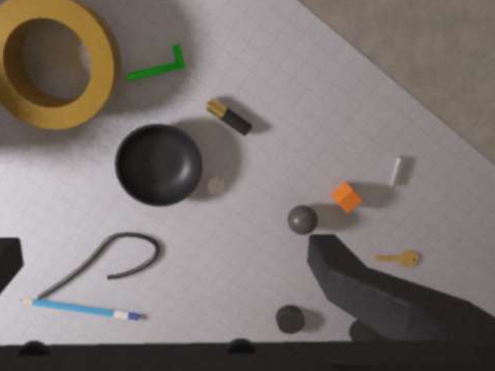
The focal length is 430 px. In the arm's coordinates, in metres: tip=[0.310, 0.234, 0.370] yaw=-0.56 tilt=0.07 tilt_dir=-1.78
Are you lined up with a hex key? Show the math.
Hex key: pixel (162, 67)
Where the gripper would land: (178, 92)
Error right in the image ≈ -0.015 m
Error up in the image ≈ 0.025 m
Image right, in the arm's axes = (cos(yaw), sin(yaw)) = (cos(-0.56), sin(-0.56)) = (0.847, -0.531)
Image up, in the arm's axes = (-sin(yaw), cos(yaw)) = (0.531, 0.847)
Move = error right × image right + error up × image up = -0.015 × (0.847, -0.531) + 0.025 × (0.531, 0.847) = (0.001, 0.029) m
Target = tip + move = (0.310, 0.234) + (0.001, 0.029) = (0.311, 0.263) m
Distance to move = √(0.001² + 0.029²) = 0.029 m
Lined up (within 0.02 m)? 0.029 ≥ 0.02, so no
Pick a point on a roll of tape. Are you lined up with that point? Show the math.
Roll of tape: pixel (12, 71)
Where the gripper would land: (178, 92)
Error right in the image ≈ -0.151 m
Error up in the image ≈ 0.026 m
Image right, in the arm's axes = (cos(yaw), sin(yaw)) = (cos(-0.56), sin(-0.56)) = (0.847, -0.531)
Image up, in the arm's axes = (-sin(yaw), cos(yaw)) = (0.531, 0.847)
Move = error right × image right + error up × image up = -0.151 × (0.847, -0.531) + 0.026 × (0.531, 0.847) = (-0.114, 0.102) m
Target = tip + move = (0.310, 0.234) + (-0.114, 0.102) = (0.196, 0.336) m
Distance to move = √((-0.114)² + 0.102²) = 0.153 m
Lined up (within 0.02 m)? 0.153 ≥ 0.02, so no
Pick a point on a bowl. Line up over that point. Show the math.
Bowl: pixel (159, 165)
Where the gripper would land: (178, 92)
Error right in the image ≈ -0.022 m
Error up in the image ≈ -0.075 m
Image right, in the arm's axes = (cos(yaw), sin(yaw)) = (cos(-0.56), sin(-0.56)) = (0.847, -0.531)
Image up, in the arm's axes = (-sin(yaw), cos(yaw)) = (0.531, 0.847)
Move = error right × image right + error up × image up = -0.022 × (0.847, -0.531) + (-0.075) × (0.531, 0.847) = (-0.058, -0.052) m
Target = tip + move = (0.310, 0.234) + (-0.058, -0.052) = (0.252, 0.182) m
Distance to move = √((-0.058)² + (-0.052)²) = 0.078 m
Lined up already (within 0.02 m)? 0.078 ≥ 0.02, so no
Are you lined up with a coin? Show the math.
Coin: pixel (216, 185)
Where the gripper would land: (178, 92)
Error right in the image ≈ 0.039 m
Error up in the image ≈ -0.101 m
Image right, in the arm's axes = (cos(yaw), sin(yaw)) = (cos(-0.56), sin(-0.56)) = (0.847, -0.531)
Image up, in the arm's axes = (-sin(yaw), cos(yaw)) = (0.531, 0.847)
Move = error right × image right + error up × image up = 0.039 × (0.847, -0.531) + (-0.101) × (0.531, 0.847) = (-0.021, -0.106) m
Target = tip + move = (0.310, 0.234) + (-0.021, -0.106) = (0.289, 0.128) m
Distance to move = √((-0.021)² + (-0.106)²) = 0.108 m
Lined up (within 0.02 m)? 0.108 ≥ 0.02, so no
